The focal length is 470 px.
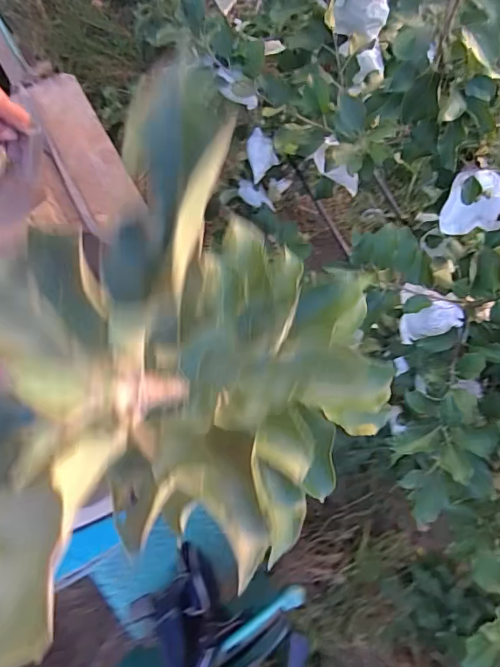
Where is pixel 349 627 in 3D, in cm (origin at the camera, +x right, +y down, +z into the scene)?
(33.8, 96.0, 170.9)

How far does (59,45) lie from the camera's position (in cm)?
192.1

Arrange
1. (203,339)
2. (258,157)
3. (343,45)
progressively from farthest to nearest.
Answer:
(258,157)
(343,45)
(203,339)

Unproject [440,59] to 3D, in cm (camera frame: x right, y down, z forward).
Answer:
(29.3, -42.3, 67.3)

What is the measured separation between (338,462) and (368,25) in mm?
1204

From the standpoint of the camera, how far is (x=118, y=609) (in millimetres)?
1649

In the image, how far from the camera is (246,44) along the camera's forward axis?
1108 millimetres

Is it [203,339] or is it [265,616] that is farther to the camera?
[265,616]

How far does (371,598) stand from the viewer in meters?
1.675

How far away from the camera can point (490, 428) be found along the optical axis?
75.6 cm

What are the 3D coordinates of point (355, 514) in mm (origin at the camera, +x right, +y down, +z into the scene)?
(375, 618, 1750)

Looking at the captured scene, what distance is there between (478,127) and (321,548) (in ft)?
4.769

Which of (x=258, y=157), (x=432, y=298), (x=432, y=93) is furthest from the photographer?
(x=258, y=157)

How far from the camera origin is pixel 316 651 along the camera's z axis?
174.6 centimetres

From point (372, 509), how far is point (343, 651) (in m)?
0.462

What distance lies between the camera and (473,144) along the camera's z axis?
2.508ft

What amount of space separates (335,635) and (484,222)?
151.3 centimetres

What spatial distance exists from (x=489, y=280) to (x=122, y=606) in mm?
1510

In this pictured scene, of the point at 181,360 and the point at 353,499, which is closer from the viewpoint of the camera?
the point at 181,360

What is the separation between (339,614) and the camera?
5.596ft

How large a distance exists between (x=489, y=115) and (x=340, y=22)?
0.391 m

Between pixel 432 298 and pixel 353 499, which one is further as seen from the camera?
pixel 353 499

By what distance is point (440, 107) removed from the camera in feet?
2.273
